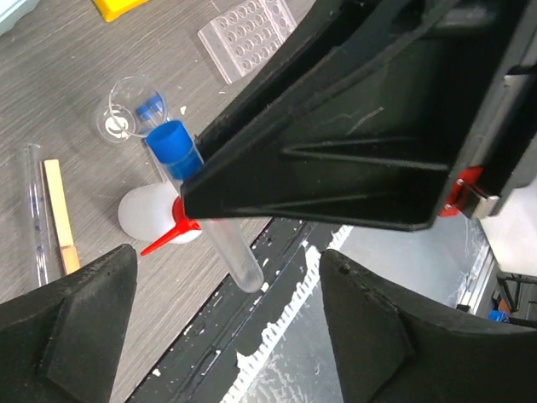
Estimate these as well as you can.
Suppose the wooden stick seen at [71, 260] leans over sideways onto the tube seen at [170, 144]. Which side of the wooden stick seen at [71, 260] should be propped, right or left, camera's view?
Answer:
right
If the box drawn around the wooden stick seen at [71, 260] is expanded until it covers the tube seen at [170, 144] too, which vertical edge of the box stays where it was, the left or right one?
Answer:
left
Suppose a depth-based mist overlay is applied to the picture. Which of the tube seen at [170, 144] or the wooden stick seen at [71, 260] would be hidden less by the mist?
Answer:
the tube
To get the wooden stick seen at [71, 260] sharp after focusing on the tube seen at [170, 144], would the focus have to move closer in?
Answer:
no
